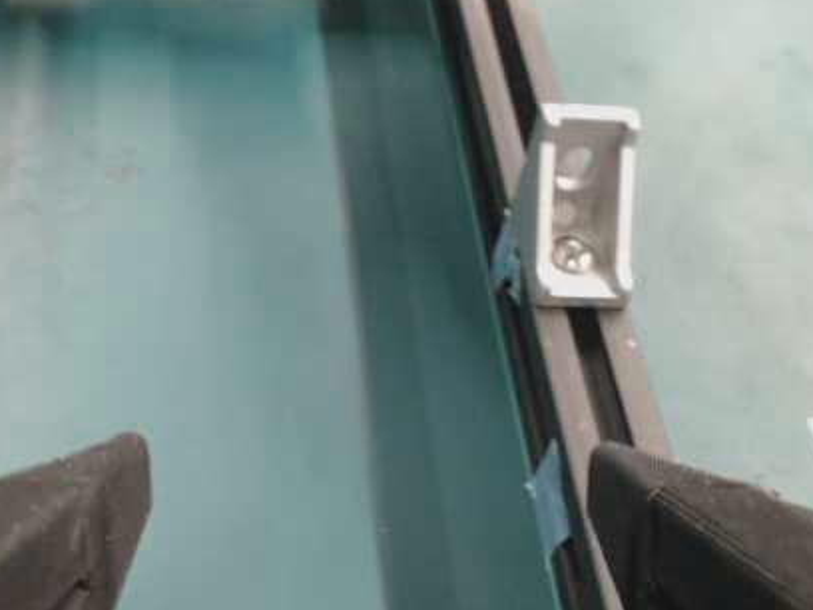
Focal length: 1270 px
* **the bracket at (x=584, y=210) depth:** 254 millimeters.
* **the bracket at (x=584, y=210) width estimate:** 23 millimeters.
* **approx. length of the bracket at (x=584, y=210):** 38 millimeters.
